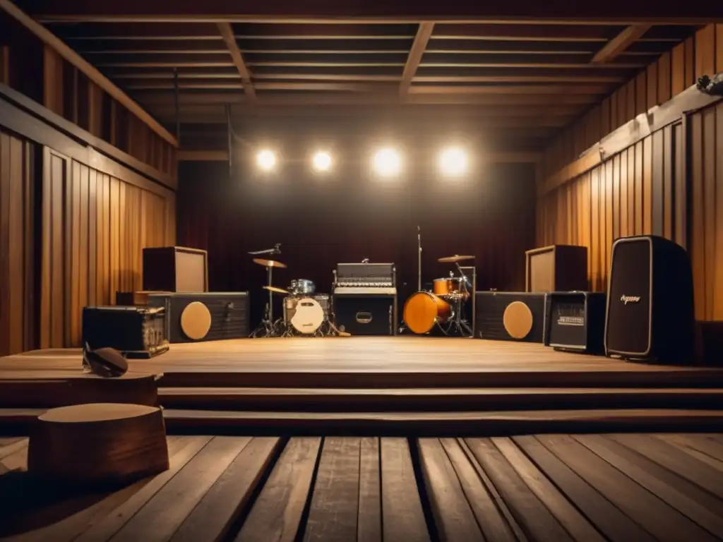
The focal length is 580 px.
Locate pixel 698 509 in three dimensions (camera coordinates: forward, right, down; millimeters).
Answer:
(2105, 1233, 874)

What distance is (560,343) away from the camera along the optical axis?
5578 millimetres

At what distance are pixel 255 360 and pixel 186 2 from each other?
2745mm

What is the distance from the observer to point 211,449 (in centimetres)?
291

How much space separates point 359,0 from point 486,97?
11.3 feet

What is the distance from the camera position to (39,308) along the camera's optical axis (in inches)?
209

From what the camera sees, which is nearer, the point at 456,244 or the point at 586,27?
the point at 586,27

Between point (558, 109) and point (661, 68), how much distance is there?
1999 mm

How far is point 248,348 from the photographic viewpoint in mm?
5758

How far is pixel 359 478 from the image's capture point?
249 centimetres

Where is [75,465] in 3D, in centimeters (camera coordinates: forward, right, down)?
(230, -114, 78)

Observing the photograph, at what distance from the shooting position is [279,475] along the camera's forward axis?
99.5 inches

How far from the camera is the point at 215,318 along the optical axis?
6.88m

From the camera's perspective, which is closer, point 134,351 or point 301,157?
point 134,351

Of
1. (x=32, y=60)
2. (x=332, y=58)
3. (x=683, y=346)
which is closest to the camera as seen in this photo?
(x=683, y=346)

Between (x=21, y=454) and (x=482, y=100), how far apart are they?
6.34m

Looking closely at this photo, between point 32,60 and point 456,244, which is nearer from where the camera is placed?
point 32,60

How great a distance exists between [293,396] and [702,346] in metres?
3.06

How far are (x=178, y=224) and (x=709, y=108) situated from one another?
7.02 meters

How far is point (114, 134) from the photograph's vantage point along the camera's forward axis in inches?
266

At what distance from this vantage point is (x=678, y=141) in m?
5.27

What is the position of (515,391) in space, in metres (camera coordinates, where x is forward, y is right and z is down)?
(3.60, 0.96, 0.75)

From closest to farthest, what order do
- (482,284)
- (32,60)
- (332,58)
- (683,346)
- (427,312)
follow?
1. (683,346)
2. (32,60)
3. (332,58)
4. (427,312)
5. (482,284)
